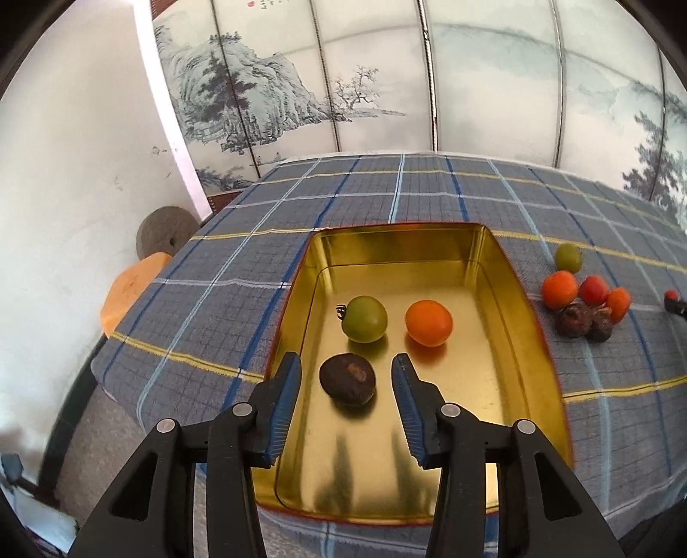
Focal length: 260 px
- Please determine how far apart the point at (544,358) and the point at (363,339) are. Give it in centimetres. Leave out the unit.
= 13.2
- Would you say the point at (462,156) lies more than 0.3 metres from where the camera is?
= yes
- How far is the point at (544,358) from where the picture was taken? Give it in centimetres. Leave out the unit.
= 12.8
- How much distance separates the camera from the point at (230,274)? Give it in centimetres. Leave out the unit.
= 31.3
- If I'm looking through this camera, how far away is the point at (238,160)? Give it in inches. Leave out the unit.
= 50.9
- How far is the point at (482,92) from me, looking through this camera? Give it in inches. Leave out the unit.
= 24.2
